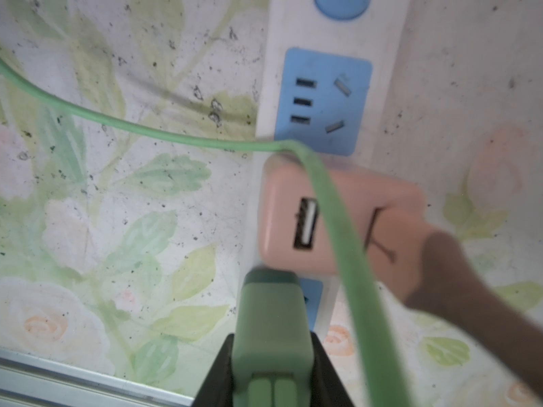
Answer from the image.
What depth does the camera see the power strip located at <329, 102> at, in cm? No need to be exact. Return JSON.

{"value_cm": 9}

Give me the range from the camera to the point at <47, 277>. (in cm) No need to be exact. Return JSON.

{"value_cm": 14}

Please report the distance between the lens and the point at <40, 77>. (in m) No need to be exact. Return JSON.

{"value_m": 0.12}

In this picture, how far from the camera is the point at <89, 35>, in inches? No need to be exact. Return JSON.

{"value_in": 4}

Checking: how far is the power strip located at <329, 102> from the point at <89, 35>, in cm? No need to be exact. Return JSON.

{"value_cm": 12}

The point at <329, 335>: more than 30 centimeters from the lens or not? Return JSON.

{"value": false}

